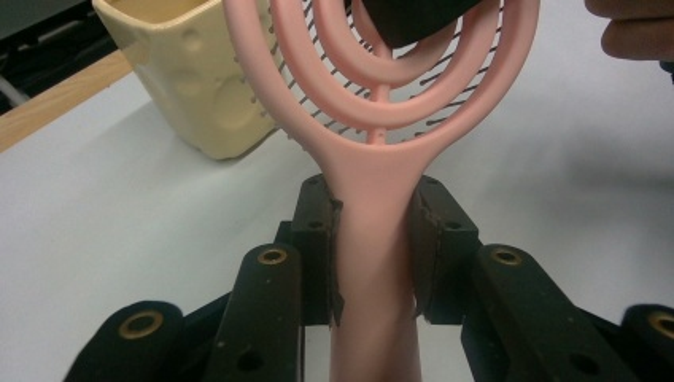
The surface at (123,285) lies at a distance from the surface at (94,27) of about 198.9 cm.
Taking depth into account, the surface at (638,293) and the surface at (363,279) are 19.5 cm apart.
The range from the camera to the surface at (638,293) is 18.6 cm.
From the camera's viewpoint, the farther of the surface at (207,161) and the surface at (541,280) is the surface at (207,161).
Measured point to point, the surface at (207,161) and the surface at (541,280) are 25.3 cm apart.
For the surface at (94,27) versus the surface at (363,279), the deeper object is the surface at (94,27).
